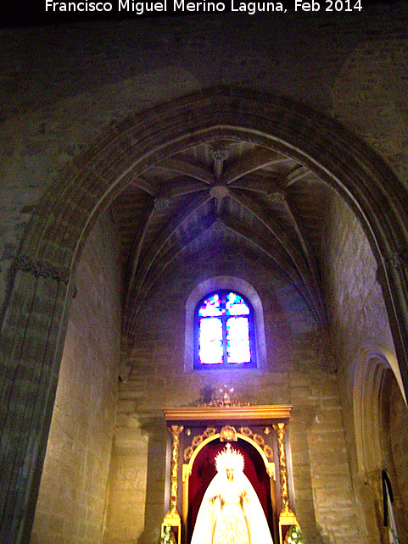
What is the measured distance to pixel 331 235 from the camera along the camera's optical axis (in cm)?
957

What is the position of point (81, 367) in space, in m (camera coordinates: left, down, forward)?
(1.92, 1.49, 7.72)

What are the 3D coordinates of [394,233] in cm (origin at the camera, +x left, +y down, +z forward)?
(-213, -43, 551)

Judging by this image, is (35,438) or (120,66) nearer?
(35,438)

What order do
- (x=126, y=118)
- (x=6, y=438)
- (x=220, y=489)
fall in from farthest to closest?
(x=220, y=489)
(x=126, y=118)
(x=6, y=438)

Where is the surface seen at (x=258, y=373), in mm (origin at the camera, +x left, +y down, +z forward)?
(-1114, 2080, 10129)

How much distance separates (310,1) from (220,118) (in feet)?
8.06

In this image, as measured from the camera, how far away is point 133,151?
6.63 m

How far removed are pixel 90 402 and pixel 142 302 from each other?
3.24 meters

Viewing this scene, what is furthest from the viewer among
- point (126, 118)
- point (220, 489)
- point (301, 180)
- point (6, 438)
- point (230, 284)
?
point (230, 284)

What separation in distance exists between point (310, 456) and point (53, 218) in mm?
6448

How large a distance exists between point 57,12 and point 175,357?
666 cm

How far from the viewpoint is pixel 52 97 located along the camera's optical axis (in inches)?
269

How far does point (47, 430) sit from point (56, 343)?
861 mm

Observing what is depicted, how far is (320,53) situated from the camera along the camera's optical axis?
706cm

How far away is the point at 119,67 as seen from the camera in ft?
23.4

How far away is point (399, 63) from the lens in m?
6.79

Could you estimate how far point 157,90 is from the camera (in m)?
6.93

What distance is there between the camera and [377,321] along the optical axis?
7.08m

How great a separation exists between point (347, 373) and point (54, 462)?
527cm

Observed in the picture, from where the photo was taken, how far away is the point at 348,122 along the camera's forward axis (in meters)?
6.38

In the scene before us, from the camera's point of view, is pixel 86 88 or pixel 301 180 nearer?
pixel 86 88

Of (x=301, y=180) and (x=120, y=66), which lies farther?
(x=301, y=180)
